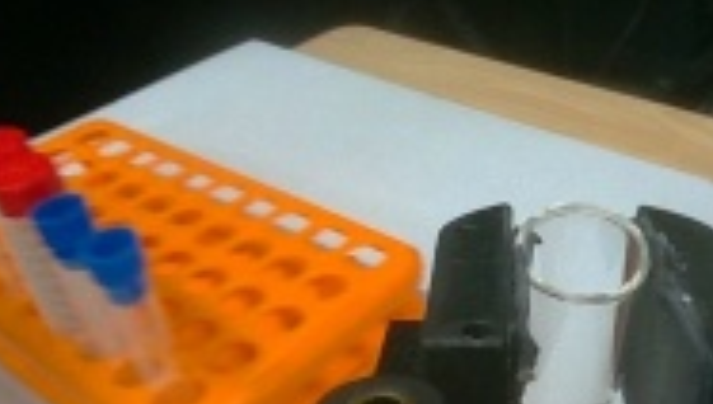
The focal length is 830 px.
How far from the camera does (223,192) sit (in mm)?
400

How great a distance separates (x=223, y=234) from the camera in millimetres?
372

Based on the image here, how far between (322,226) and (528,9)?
144.1 centimetres

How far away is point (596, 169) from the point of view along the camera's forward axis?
0.443 metres

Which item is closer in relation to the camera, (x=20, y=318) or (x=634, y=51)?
(x=20, y=318)

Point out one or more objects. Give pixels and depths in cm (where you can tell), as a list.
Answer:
- orange rack [238, 295]: 33.2 cm
- clear glass tube [570, 390]

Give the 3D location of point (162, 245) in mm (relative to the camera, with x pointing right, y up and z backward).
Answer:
(-80, -19, -367)

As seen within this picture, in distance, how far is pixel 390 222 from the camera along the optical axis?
1.430ft

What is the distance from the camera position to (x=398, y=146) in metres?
0.502

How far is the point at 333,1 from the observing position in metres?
1.713

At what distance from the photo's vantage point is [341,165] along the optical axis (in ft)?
1.617

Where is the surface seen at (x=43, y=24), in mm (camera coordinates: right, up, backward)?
(-424, 245, -1241)

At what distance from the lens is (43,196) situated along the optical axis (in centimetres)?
26.7

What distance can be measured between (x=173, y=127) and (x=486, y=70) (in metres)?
0.224

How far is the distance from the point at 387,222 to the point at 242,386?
6.73 inches

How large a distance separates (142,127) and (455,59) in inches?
9.15

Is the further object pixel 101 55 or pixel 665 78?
pixel 665 78
